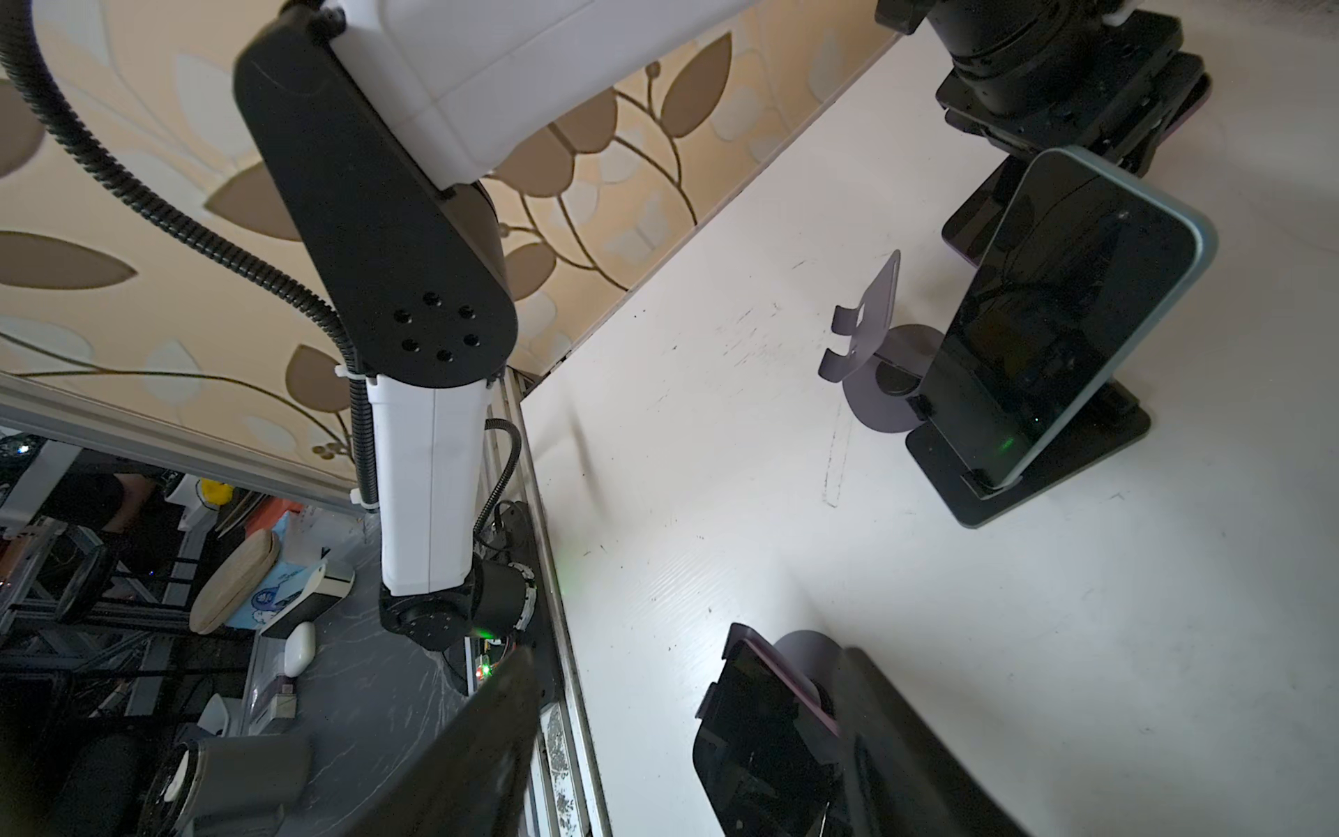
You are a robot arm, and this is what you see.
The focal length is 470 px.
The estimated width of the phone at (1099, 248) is 7.0 cm.
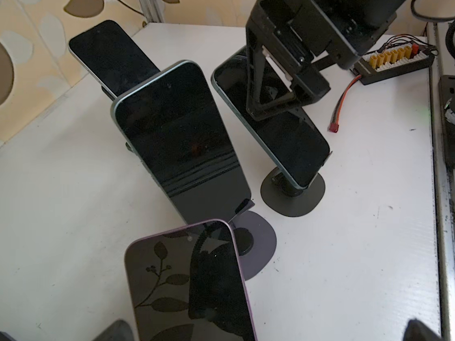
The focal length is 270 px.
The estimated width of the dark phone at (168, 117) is 6.9 cm.
